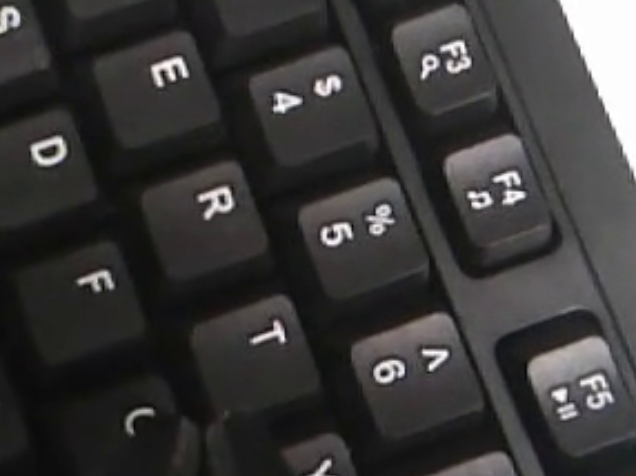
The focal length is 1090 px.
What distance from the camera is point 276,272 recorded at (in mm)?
145

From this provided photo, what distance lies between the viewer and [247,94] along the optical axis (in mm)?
145

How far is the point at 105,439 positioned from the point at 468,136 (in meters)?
0.063

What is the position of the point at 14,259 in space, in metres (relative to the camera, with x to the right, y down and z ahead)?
(-0.040, 0.003, 0.140)

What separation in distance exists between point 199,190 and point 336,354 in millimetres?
28

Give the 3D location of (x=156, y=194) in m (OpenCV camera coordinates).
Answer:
(-0.021, -0.006, 0.142)

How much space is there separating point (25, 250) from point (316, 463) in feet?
0.153

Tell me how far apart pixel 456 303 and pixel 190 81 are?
0.046 m

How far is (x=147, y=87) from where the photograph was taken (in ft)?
0.472

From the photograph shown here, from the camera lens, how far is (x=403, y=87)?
149 millimetres

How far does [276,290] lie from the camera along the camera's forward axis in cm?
14.5

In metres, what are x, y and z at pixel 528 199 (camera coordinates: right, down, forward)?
(0.027, -0.005, 0.148)

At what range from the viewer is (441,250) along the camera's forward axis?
0.488 feet

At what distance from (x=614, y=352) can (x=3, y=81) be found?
8.8cm

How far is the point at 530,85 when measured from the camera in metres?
0.153

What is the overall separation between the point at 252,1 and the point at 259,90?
12 millimetres

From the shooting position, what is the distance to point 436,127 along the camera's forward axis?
5.89 inches

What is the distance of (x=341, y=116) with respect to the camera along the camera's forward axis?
14.7 centimetres
